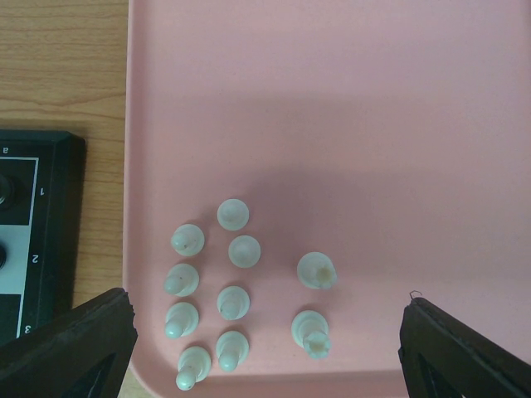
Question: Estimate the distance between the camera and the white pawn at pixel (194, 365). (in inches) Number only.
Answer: 5.8

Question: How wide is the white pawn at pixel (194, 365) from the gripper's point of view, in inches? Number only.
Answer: 0.6

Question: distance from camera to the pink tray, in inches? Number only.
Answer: 6.7

